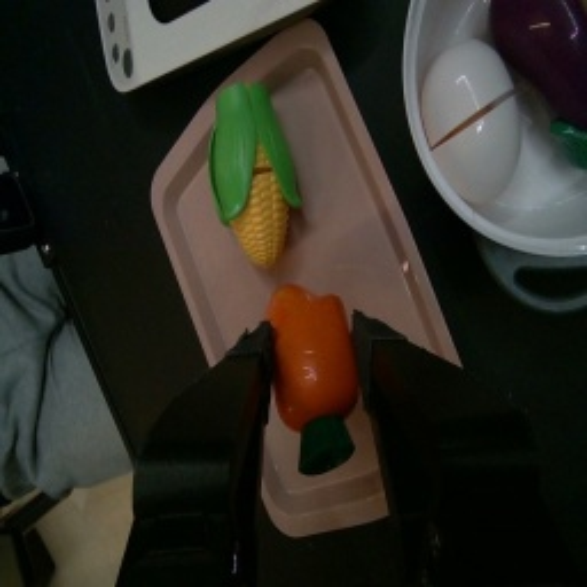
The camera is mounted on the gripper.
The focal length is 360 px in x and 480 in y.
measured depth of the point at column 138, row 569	65 millimetres
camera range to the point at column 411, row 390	87 millimetres
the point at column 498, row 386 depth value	174 millimetres
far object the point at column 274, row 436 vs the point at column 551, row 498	the point at column 274, row 436
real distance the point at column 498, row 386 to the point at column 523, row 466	116 millimetres
